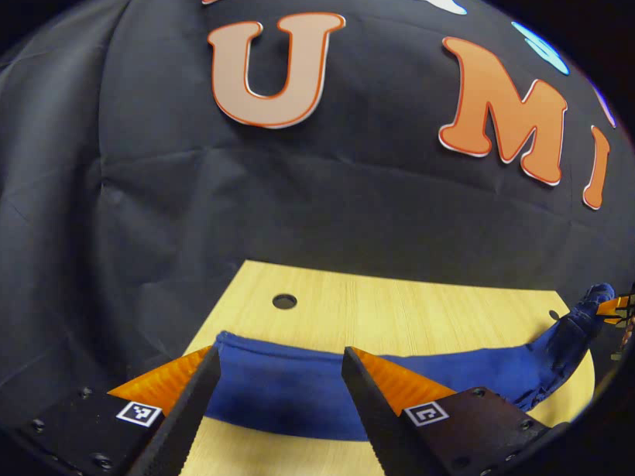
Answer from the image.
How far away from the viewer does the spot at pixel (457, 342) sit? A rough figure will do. Maybe 451 millimetres.
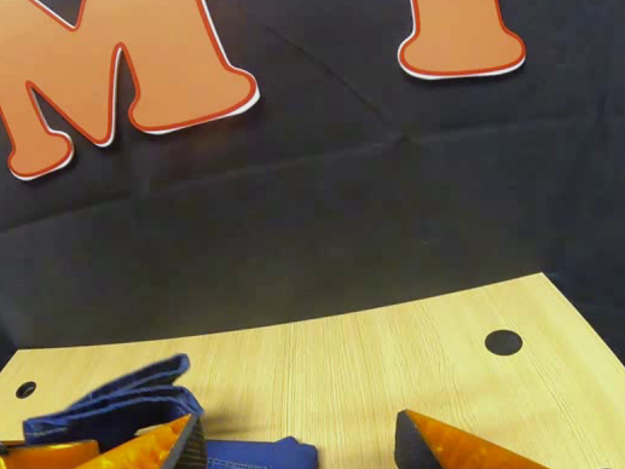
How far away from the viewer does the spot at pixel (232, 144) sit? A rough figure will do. Maybe 418 millimetres.
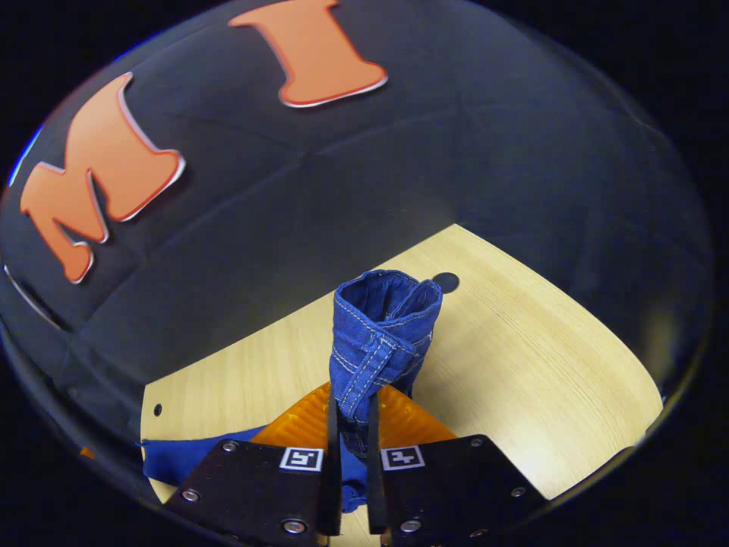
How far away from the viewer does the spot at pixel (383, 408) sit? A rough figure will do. Maybe 104 millimetres.
